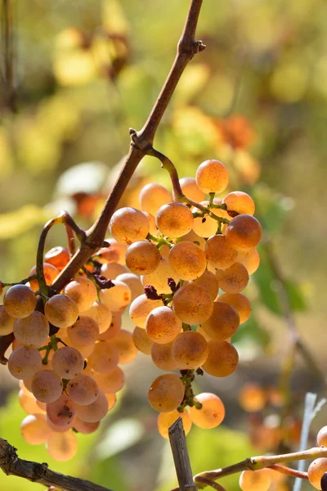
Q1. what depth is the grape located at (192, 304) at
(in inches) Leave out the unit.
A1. 13.2

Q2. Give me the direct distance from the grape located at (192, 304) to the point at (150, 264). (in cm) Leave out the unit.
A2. 2.1

